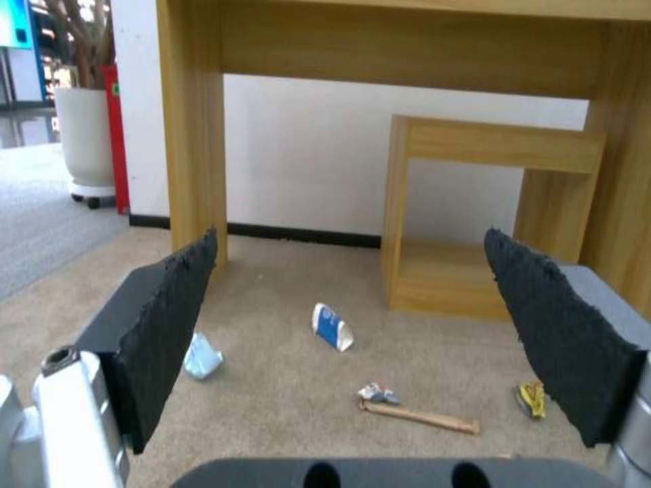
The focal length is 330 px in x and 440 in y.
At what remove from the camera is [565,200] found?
105.7 cm

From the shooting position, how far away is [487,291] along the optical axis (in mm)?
1075

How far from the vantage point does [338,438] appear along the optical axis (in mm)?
664

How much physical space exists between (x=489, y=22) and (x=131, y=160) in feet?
5.060

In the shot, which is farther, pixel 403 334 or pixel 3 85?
pixel 3 85

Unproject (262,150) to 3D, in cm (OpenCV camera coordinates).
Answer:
(-29.3, -32.8, 149.6)

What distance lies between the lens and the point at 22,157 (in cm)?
274.4

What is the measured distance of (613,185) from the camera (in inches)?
38.86

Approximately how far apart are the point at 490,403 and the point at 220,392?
2.081 ft

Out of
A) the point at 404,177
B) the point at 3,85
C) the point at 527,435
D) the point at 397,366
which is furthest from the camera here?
the point at 3,85

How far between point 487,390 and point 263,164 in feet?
3.712

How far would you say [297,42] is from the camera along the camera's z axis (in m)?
1.120

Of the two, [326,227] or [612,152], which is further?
[326,227]

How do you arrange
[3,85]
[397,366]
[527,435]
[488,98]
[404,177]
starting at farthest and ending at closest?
1. [3,85]
2. [488,98]
3. [404,177]
4. [397,366]
5. [527,435]

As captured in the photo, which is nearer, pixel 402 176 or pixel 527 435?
pixel 527 435

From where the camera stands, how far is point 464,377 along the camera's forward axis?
2.754ft

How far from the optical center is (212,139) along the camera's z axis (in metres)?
1.118

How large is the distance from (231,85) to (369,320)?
3.287 feet

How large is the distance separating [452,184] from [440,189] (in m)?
0.056

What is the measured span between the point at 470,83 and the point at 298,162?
0.745 metres

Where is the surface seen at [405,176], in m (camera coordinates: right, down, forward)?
(0.249, -0.160, 1.008)

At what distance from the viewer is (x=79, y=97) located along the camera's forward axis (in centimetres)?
160.6

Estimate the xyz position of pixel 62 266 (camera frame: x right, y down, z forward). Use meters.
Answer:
(-0.982, 0.060, 1.205)
